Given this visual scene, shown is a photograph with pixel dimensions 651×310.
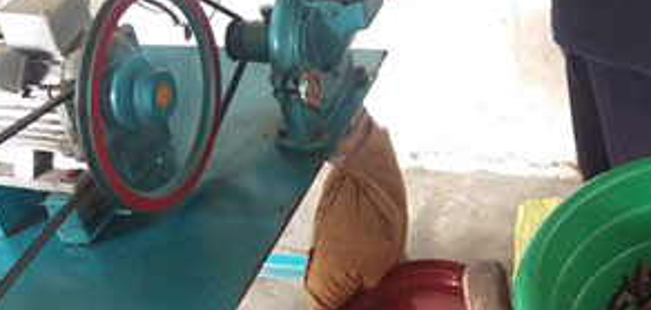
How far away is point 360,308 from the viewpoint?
171 centimetres

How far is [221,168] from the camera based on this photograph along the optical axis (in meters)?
1.40

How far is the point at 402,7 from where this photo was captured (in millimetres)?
2275

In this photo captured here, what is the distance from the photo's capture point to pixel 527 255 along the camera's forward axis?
873 mm

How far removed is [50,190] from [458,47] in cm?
138

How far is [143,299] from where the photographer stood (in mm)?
1187

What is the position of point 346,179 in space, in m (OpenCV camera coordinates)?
(0.05, 0.05, 1.72)

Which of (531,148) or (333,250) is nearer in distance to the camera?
(333,250)

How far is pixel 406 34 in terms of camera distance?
2.33 m

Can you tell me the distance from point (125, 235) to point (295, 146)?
1.06 feet

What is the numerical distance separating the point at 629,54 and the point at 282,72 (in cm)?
57

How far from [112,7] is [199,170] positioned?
33 centimetres

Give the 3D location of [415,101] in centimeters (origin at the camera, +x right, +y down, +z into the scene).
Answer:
(29, -17, 248)

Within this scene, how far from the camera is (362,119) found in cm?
162

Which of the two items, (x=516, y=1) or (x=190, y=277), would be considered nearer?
(x=190, y=277)

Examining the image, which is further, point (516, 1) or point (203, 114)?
point (516, 1)

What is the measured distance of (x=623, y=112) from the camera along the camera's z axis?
1332 mm

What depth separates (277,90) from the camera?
4.35 feet

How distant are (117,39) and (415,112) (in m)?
1.48

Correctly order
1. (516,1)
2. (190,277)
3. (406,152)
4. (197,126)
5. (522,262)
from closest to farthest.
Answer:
1. (522,262)
2. (190,277)
3. (197,126)
4. (516,1)
5. (406,152)

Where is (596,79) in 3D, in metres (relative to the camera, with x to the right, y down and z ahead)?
(0.48, -0.13, 1.35)

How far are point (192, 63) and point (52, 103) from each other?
593mm

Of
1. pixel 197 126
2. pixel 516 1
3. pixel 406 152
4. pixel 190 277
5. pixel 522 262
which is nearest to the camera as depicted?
pixel 522 262
